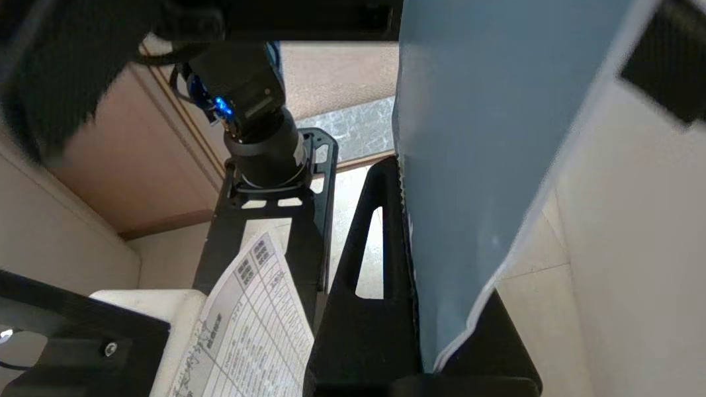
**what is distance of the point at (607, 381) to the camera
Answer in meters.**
around 0.732m

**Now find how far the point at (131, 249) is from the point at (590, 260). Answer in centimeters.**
around 114.3cm

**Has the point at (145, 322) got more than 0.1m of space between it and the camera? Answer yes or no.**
yes

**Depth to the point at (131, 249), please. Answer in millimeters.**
around 1192mm

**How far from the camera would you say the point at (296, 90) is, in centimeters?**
around 155.3cm

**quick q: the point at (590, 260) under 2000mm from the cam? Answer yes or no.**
yes

